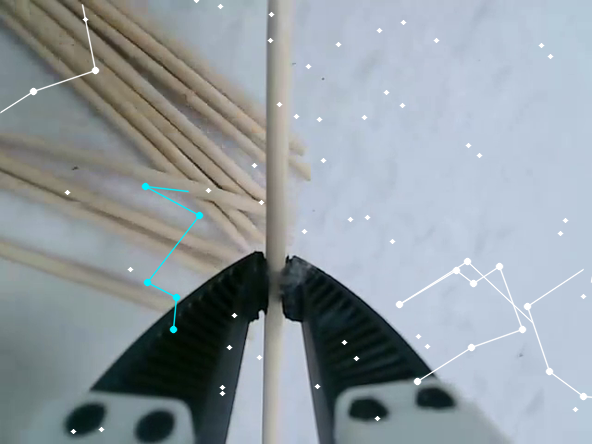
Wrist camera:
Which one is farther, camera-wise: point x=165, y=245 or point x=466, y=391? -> point x=466, y=391
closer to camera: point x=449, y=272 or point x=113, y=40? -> point x=113, y=40
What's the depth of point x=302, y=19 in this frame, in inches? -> 7.5
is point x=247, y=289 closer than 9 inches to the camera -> yes
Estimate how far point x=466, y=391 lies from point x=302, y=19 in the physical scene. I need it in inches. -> 8.3
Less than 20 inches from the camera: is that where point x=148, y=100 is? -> yes
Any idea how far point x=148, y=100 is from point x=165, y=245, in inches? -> 2.5
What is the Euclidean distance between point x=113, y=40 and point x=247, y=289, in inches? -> 4.8
